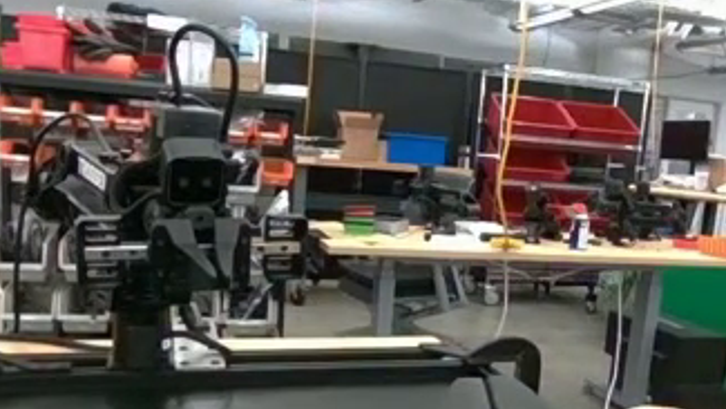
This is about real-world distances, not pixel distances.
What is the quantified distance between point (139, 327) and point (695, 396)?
2.711 metres

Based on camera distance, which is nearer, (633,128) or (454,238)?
(454,238)

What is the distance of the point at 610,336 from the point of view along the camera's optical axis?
3279mm

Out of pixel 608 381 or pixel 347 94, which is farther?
pixel 347 94

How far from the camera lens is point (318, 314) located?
135.38 inches

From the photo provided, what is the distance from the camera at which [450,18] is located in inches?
211.98

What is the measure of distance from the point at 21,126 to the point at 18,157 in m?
0.092

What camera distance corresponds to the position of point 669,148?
477.9 cm

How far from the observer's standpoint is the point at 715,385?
282.6 centimetres

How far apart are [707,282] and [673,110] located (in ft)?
8.444

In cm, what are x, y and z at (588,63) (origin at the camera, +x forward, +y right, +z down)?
(533.0, 165.7, -102.1)

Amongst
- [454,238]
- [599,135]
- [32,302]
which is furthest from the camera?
[599,135]

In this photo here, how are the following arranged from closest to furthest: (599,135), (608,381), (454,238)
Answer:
(454,238)
(608,381)
(599,135)

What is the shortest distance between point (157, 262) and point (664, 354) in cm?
272.4

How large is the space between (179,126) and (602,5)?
510.4 cm

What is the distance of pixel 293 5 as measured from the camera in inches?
212.96

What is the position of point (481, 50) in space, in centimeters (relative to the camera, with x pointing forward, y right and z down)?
(539.7, 87.6, -111.4)

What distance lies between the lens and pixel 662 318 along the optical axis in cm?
296.7

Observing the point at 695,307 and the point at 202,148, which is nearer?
the point at 202,148

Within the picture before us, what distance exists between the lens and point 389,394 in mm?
745

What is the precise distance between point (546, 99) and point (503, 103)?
0.444 m

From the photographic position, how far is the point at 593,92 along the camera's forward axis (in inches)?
206.52

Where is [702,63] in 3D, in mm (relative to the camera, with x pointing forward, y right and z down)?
(5228, 2471, -1020)
